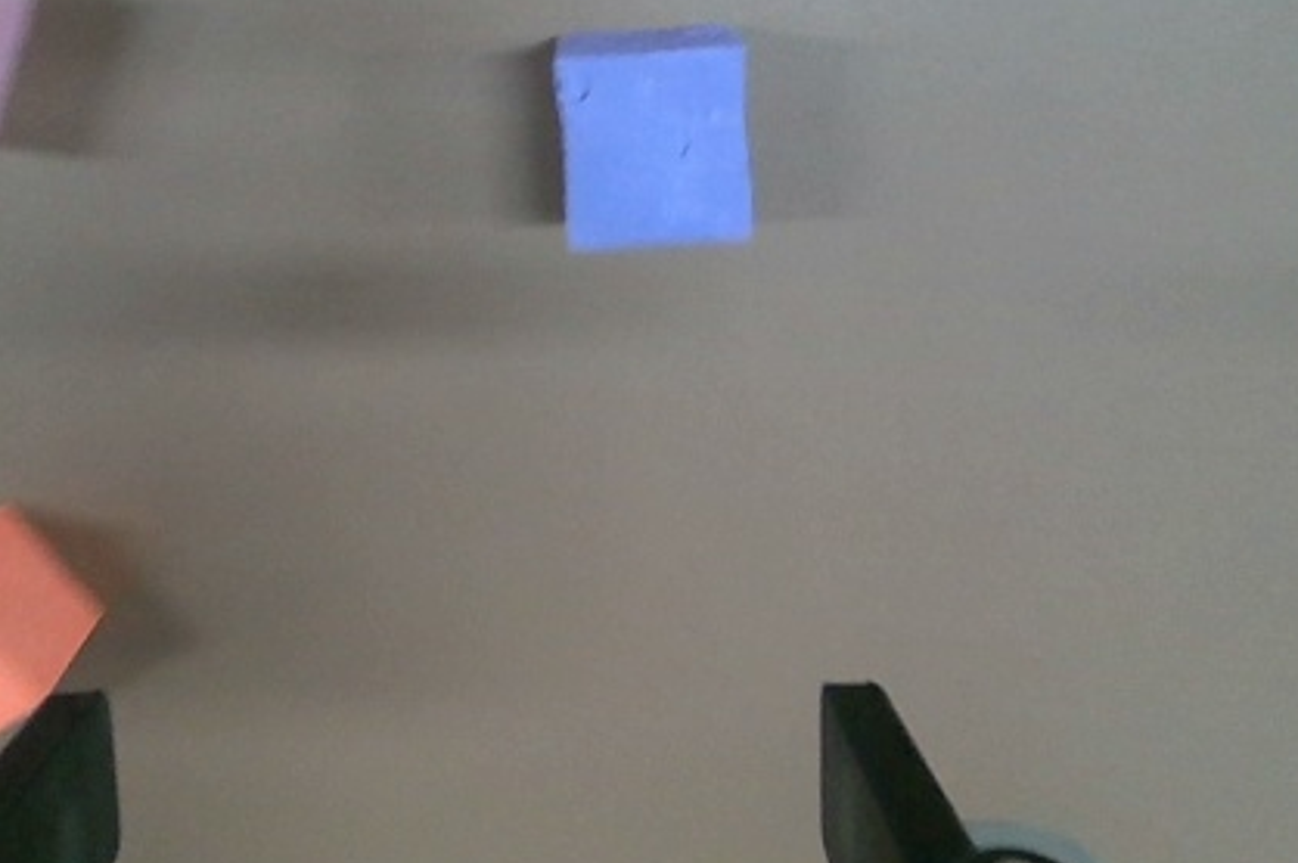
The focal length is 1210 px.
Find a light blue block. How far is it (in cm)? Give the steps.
Position in the image: (650, 103)
Opposite edges: (567, 142), (744, 132)
Apparent span = sqrt((744 - 567)^2 + (142 - 132)^2) = 177 px
Actual span: about 5.5 cm
Depth = focal length * actual span / apparent span = 1210 * 5.5 / 177 = 37.6 cm
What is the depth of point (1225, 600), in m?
0.481
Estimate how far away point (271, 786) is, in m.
0.520
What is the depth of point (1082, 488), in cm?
46.9
